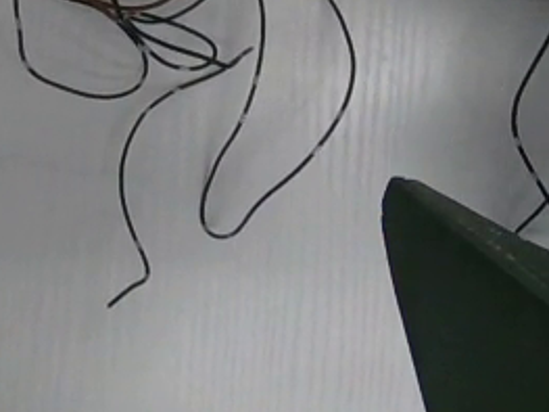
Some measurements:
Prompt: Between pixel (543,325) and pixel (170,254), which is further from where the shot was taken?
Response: Pixel (170,254)

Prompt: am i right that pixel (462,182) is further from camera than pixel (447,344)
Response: Yes

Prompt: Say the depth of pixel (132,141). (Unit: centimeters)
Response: 28.4 cm

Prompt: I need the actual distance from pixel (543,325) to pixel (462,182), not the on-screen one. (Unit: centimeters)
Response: 20.6 cm

